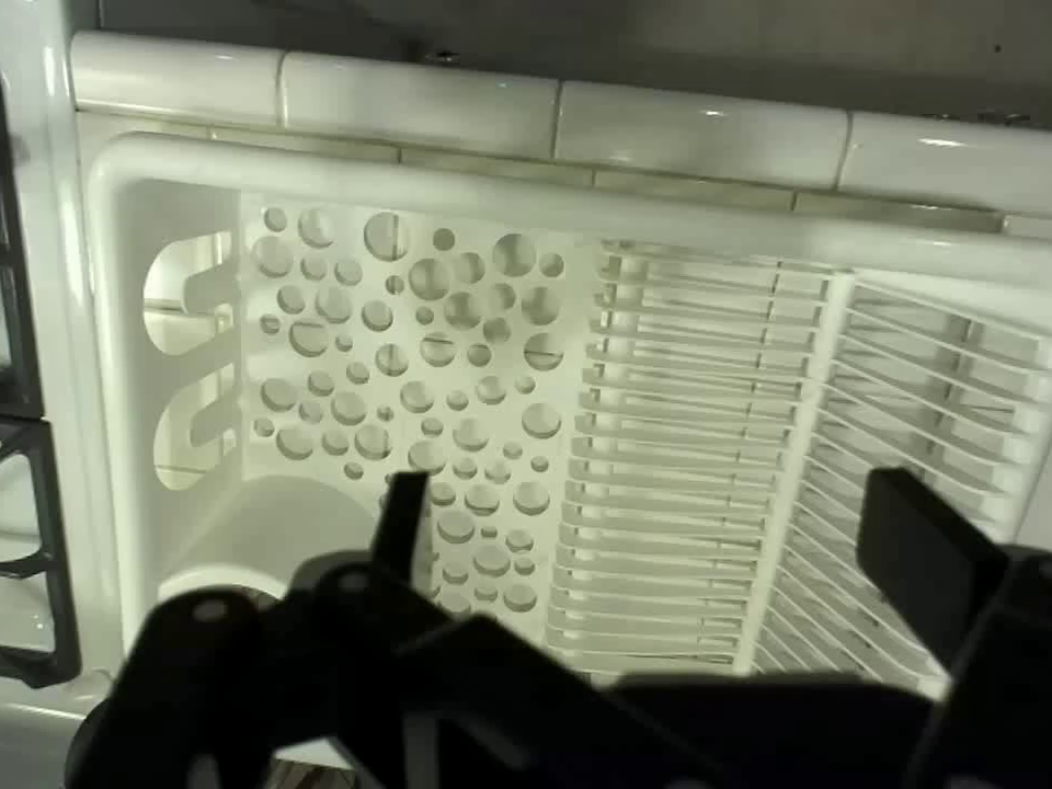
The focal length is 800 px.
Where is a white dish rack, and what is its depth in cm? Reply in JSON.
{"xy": [649, 368], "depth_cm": 47.7}
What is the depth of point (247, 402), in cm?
51.6
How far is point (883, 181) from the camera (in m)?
0.432
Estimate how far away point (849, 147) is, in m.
0.428
